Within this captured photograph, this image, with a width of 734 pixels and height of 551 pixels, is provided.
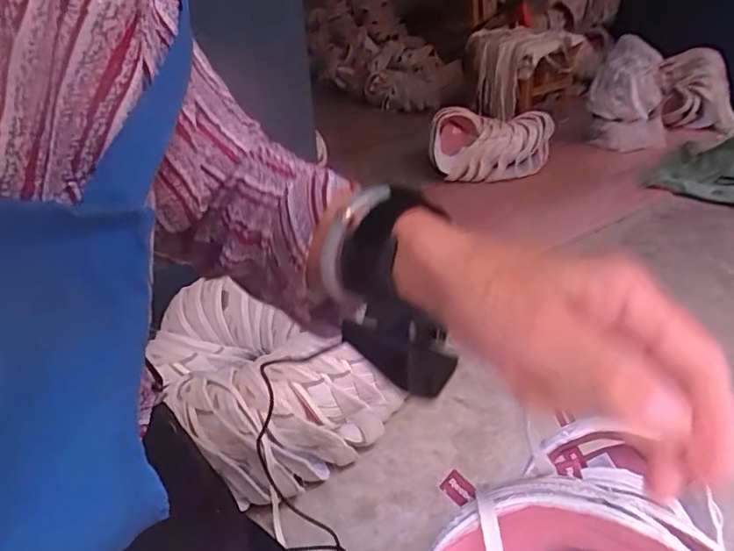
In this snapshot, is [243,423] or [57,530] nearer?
[57,530]

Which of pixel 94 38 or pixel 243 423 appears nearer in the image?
pixel 94 38

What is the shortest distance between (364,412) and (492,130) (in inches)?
47.24

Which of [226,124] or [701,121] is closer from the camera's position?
[226,124]

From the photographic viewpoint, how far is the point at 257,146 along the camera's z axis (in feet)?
1.12

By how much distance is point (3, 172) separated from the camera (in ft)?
0.62

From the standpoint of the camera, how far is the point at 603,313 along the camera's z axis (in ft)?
0.67

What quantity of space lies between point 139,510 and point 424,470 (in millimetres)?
609

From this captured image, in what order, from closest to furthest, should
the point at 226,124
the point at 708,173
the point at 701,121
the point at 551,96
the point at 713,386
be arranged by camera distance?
the point at 713,386
the point at 226,124
the point at 708,173
the point at 701,121
the point at 551,96

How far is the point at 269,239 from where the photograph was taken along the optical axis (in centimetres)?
32.3

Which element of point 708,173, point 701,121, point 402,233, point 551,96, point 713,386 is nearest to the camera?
point 713,386

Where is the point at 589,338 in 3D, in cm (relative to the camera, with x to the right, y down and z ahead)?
(8.0, 2.2, 20.2)

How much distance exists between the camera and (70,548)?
0.22 m

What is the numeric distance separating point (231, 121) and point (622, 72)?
1.77 metres

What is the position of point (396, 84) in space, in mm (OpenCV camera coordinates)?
(140, -911, 2701)

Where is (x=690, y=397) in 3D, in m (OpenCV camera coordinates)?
(0.109, 0.041, 0.190)

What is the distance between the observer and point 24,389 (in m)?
0.19

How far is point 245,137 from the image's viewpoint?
13.20 inches

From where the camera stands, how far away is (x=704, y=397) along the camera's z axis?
0.19 metres

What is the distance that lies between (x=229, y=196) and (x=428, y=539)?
567 mm

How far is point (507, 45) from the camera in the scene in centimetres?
209.8

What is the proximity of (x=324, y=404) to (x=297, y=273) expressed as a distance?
0.46 m

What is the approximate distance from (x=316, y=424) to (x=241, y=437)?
0.10 meters
